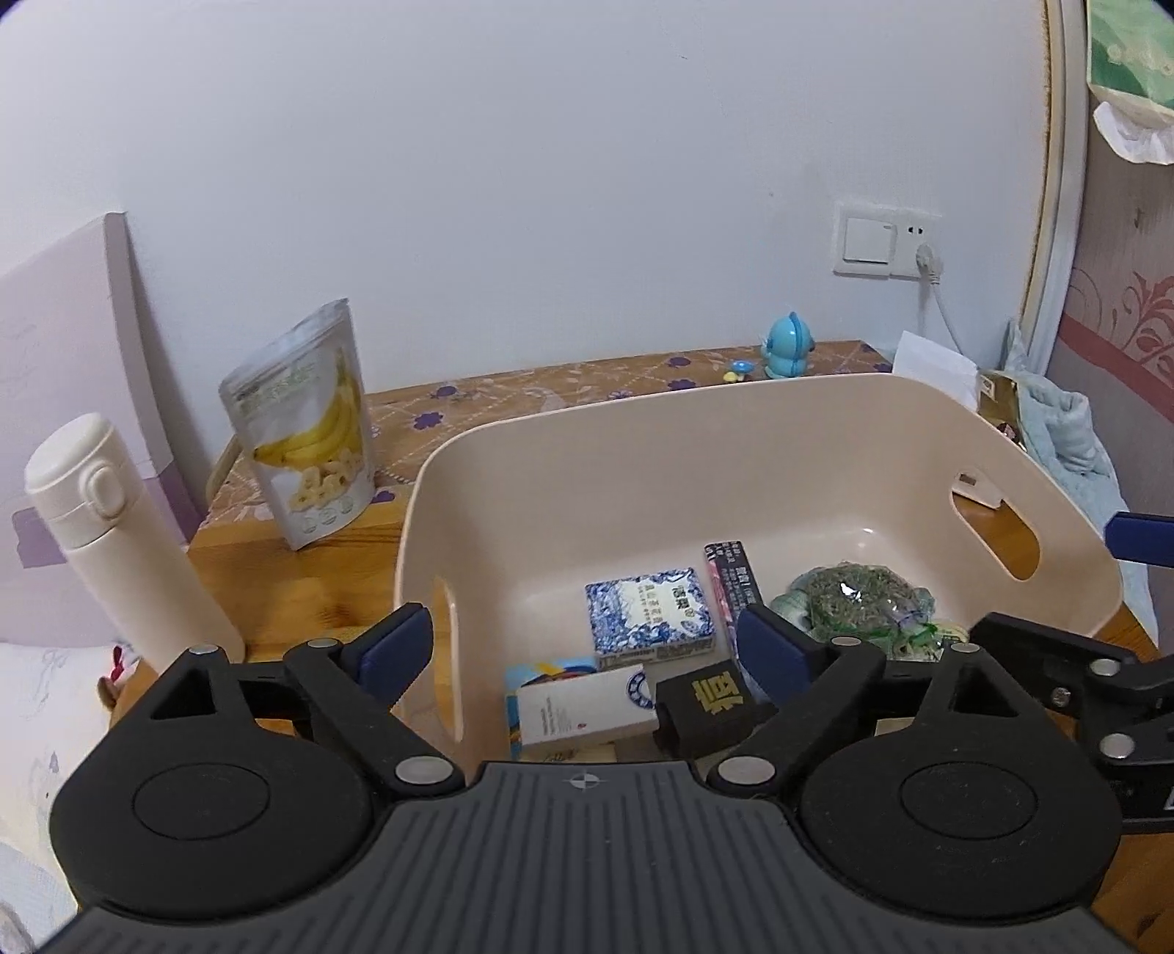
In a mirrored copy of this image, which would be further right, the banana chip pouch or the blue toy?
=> the banana chip pouch
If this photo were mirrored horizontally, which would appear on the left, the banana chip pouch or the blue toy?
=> the blue toy
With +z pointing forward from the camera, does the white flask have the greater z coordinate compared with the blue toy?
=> no
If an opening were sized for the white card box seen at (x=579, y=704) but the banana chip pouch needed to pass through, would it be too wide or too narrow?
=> too narrow
